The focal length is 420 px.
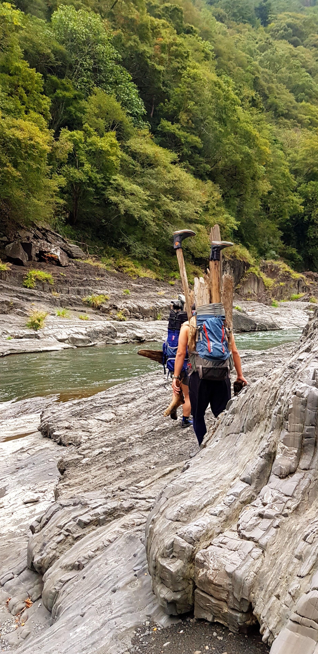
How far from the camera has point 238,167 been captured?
39.6m

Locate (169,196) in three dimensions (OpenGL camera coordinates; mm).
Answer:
(769, 9597, -30559)

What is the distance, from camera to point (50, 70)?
97.6 ft

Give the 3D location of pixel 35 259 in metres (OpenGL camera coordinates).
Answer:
(-6.59, 3.59, -22.14)

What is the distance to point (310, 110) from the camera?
213 feet

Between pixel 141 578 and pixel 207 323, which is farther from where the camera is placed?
pixel 207 323

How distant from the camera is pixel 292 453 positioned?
256 cm

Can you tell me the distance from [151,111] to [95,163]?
13.4 metres

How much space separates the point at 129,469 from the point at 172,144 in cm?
3702

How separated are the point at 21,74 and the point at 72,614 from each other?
28.0m

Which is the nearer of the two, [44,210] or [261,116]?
[44,210]

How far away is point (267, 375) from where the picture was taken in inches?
153

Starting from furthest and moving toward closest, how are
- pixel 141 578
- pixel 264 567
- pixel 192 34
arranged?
pixel 192 34
pixel 141 578
pixel 264 567

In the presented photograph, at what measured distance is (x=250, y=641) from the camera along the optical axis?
79.4 inches

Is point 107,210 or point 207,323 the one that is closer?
point 207,323

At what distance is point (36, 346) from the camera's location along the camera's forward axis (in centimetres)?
1573

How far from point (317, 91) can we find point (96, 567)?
86913 millimetres

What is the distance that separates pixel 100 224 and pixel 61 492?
27657mm

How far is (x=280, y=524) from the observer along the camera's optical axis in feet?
7.31

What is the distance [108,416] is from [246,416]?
3.57 meters

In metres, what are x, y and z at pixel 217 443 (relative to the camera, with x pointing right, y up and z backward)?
(0.49, -0.97, -3.46)

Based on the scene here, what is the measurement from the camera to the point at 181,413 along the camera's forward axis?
6.17 metres

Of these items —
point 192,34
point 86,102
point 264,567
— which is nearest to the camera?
point 264,567
